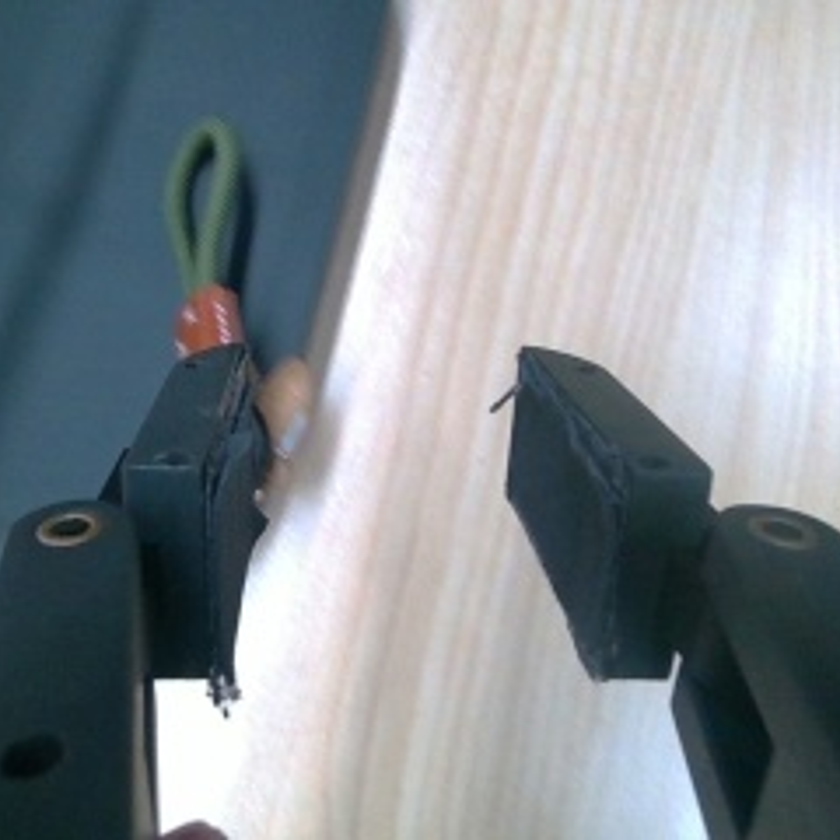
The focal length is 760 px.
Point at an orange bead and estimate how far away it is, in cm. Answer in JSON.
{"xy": [211, 323], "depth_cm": 21.1}
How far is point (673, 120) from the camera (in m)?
0.248
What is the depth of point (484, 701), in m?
0.231
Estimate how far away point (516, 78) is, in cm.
25.1
